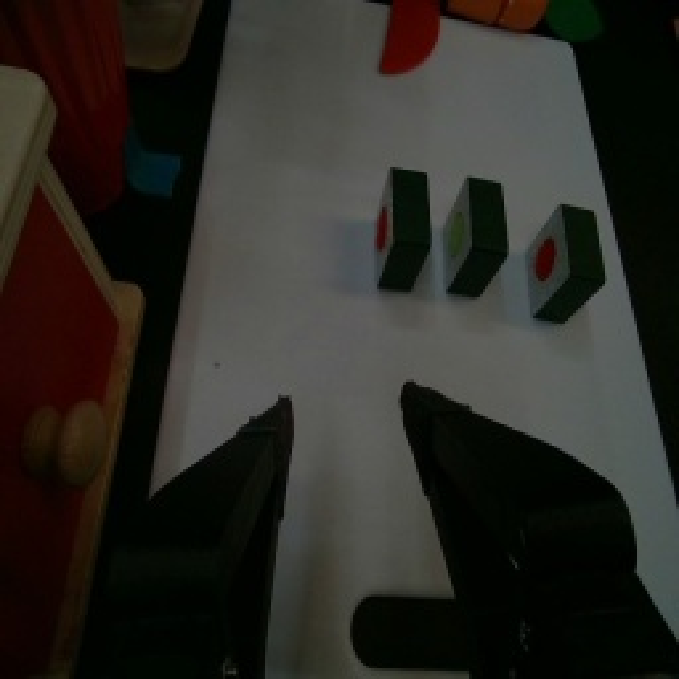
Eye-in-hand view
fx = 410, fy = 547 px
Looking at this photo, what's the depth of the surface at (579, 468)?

0.082 m or so.

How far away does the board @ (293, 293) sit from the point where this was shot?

0.197 m from the camera.

